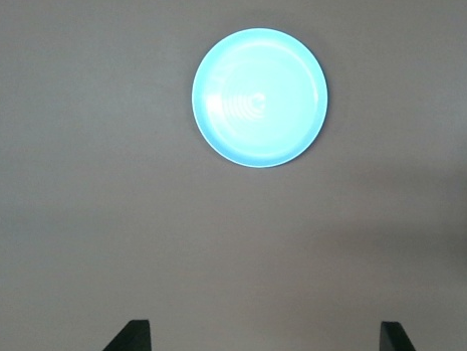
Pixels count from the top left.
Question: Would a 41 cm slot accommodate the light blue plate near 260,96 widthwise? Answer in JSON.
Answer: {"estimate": true}

